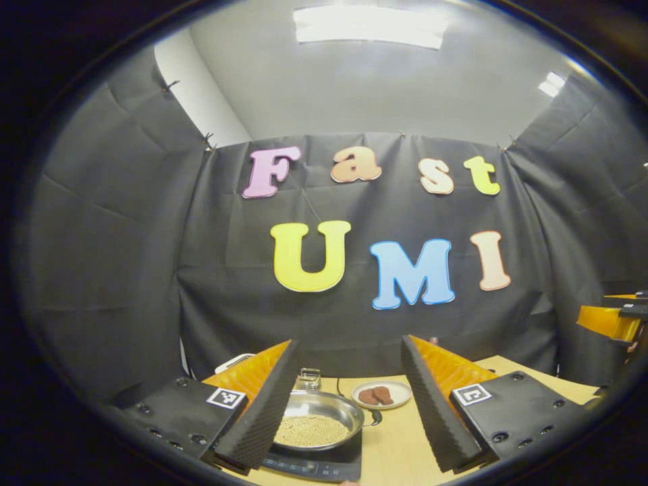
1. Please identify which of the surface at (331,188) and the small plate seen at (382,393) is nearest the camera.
That would be the small plate seen at (382,393).
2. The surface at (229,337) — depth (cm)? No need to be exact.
Maybe 85 cm.
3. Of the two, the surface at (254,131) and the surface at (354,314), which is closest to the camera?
It's the surface at (354,314).
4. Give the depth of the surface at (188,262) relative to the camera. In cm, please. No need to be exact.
Close to 93 cm.
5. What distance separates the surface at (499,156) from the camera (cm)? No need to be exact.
Close to 99 cm.
